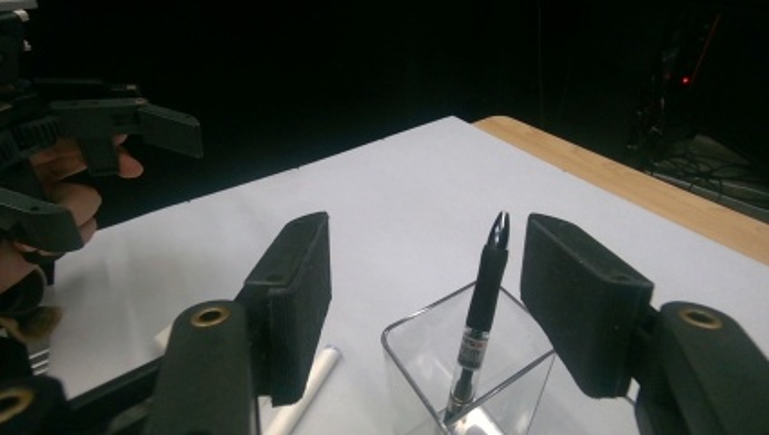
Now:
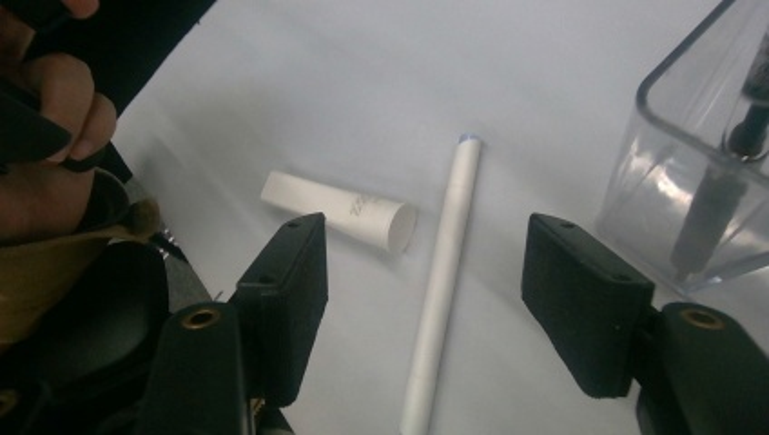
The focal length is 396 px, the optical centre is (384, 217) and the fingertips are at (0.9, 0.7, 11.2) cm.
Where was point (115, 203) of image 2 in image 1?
[25, 300]
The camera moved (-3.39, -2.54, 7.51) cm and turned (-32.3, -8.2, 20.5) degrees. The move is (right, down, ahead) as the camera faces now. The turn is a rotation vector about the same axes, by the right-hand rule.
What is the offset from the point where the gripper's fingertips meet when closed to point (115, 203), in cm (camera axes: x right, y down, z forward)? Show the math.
Match in image 1: (25, 300)
Lens distortion: small, but there's too little parallax to triangulate reliably
Depth ≈ 26.1 cm
Right of the camera ≈ -17.9 cm
Down from the camera ≈ -0.9 cm
From the fingertips = (right, down, depth) - fingertips = (-17.9, -0.9, 26.1) - (0.9, 0.7, 11.2) = (-18.8, -1.6, 14.9) cm
Between the fingers? no
